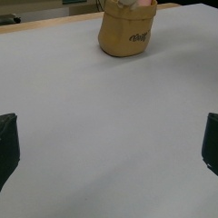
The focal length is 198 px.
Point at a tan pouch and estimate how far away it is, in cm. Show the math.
Location: (127, 27)
Endpoints: (100, 28), (151, 28)
Size in pixels = 151 − 100 = 51 px
Real size ≈ 7.9 cm
Distance = focal length × real size / size in pixels = 198 × 7.9 / 51 = 30.7 cm
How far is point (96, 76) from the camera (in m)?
0.274
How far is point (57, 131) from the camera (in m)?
0.197
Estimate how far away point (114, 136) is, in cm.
19.7
